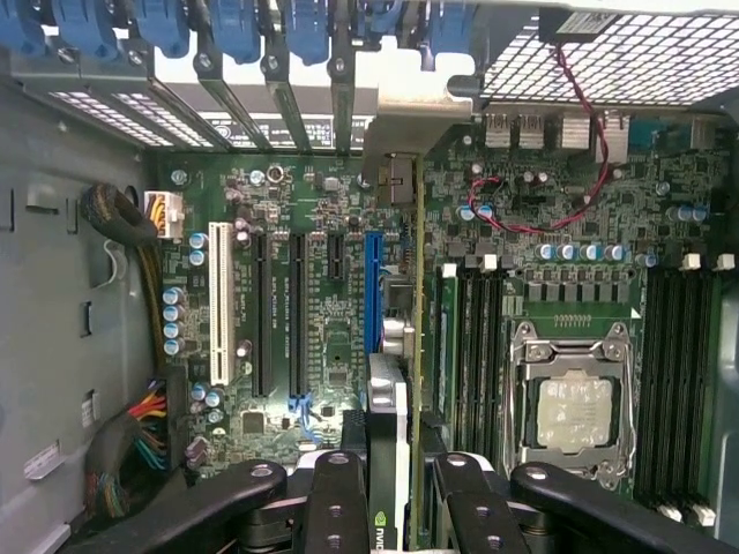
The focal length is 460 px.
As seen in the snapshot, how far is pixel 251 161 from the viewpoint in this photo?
0.807 feet

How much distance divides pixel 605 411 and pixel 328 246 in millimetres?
184

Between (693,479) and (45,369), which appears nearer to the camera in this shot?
(45,369)

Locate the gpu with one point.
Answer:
(386, 404)

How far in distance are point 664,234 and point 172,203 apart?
0.272 meters

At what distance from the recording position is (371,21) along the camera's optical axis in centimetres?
13.0

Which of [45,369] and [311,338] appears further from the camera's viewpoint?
[311,338]

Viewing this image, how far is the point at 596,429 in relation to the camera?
10.25 inches

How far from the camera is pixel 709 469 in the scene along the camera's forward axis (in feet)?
0.884

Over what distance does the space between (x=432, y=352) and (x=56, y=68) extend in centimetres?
20.6

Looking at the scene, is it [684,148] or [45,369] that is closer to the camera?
[45,369]

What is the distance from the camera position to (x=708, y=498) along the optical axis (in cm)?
26.9

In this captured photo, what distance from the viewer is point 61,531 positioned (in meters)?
0.170

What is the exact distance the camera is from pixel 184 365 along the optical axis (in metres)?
0.250

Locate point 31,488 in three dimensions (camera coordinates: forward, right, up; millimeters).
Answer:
(157, -118, -72)

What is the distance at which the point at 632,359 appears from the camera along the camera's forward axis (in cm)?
26.2

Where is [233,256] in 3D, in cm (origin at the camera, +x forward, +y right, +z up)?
(24.7, -7.3, 1.4)

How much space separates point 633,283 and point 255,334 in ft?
0.714
